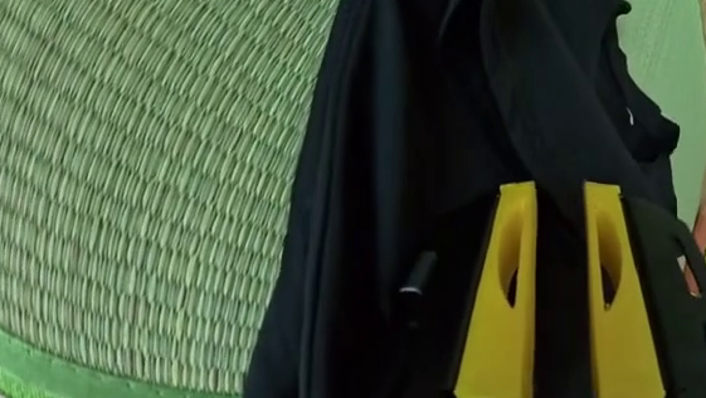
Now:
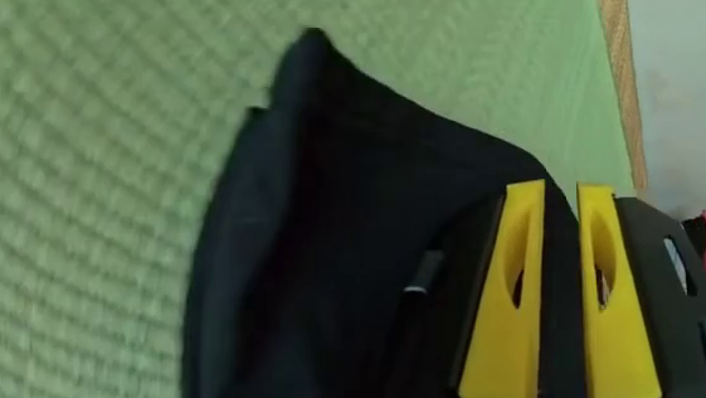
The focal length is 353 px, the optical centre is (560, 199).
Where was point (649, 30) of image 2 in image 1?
out of view
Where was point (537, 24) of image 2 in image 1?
out of view
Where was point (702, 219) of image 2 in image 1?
out of view
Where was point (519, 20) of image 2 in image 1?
out of view
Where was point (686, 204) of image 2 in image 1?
out of view
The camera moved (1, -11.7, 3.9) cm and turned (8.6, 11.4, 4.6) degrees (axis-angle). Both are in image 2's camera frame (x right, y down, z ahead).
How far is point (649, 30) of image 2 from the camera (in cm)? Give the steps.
Match in image 1: out of view, so can't triangulate
Depth by eye: about 91.5 cm
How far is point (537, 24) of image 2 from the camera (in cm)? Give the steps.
Match in image 1: out of view, so can't triangulate
Depth by eye: about 33.5 cm
